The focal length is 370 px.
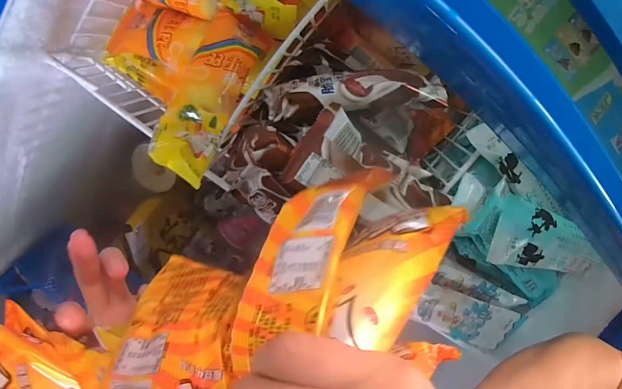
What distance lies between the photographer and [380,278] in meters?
0.15

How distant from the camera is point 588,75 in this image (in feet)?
0.50

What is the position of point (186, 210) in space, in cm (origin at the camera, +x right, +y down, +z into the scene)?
(-25.8, 2.9, 72.8)

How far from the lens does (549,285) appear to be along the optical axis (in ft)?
1.22

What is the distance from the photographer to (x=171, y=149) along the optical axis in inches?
12.92

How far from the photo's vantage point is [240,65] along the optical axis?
1.123ft

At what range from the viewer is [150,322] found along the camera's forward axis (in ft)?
0.58

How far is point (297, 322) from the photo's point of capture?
14.1 centimetres

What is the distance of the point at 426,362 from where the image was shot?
0.15m

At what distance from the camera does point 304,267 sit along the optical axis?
157 millimetres
